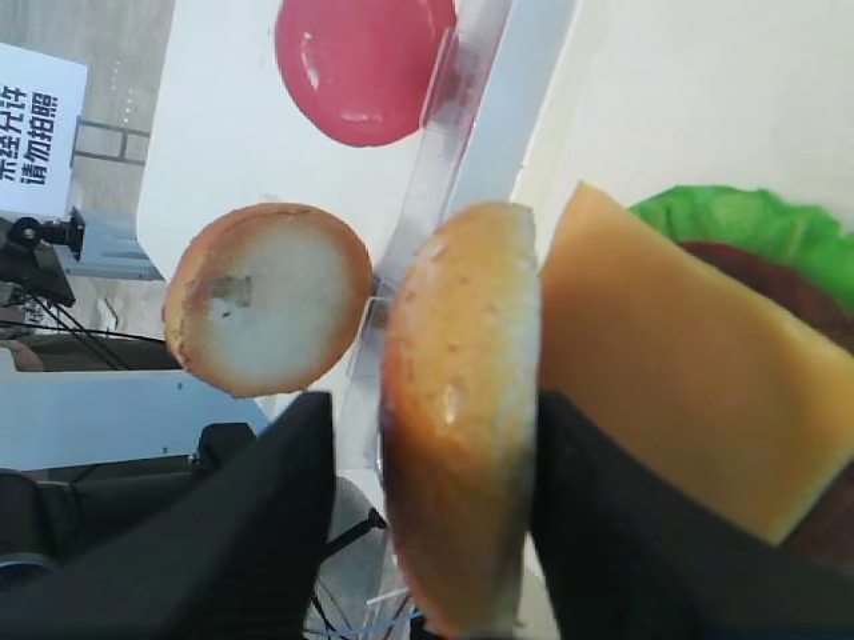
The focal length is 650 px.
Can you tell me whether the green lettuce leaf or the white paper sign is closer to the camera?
green lettuce leaf
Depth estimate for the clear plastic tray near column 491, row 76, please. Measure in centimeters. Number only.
24.5
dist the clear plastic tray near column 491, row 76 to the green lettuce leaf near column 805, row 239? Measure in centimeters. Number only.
12.9
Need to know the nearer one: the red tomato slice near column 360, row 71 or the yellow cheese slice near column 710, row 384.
yellow cheese slice
